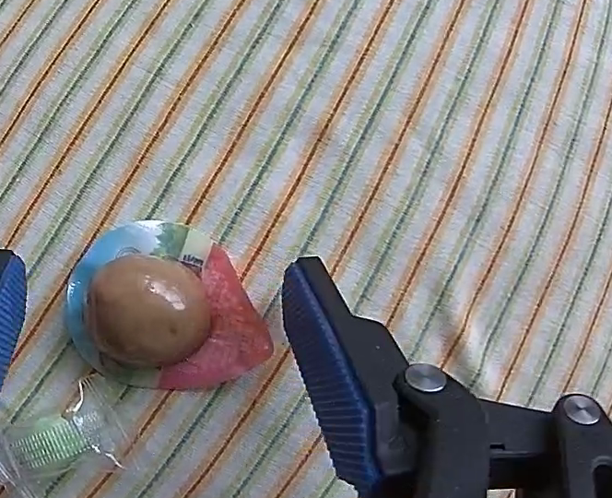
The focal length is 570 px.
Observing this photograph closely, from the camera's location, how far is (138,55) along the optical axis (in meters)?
0.14

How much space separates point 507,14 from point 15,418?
16.5cm

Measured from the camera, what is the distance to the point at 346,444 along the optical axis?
0.290 feet

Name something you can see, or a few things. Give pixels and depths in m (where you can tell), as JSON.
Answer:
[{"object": "small clear-wrapped green sweet", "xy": [52, 443]}, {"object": "vacuum-packed brown egg", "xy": [149, 309], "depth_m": 0.112}]

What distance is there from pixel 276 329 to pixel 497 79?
0.08 m

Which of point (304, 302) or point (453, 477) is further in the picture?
point (304, 302)

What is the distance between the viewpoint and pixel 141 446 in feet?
0.40

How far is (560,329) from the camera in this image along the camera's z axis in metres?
0.13

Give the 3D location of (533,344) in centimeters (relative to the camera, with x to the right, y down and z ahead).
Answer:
(5.7, 2.6, 13.3)

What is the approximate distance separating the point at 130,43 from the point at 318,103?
2.03 inches

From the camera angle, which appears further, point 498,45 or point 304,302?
point 498,45

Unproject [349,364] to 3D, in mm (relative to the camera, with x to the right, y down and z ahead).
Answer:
(8, 19, 91)

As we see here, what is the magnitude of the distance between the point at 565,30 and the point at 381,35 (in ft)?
0.19

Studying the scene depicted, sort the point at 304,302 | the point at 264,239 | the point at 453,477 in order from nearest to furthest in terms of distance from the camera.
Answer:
the point at 453,477 < the point at 304,302 < the point at 264,239

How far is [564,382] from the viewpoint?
0.13m

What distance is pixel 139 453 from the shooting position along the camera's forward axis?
4.76 inches

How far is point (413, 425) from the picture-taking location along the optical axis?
0.272ft

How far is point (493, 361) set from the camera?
13.1 centimetres
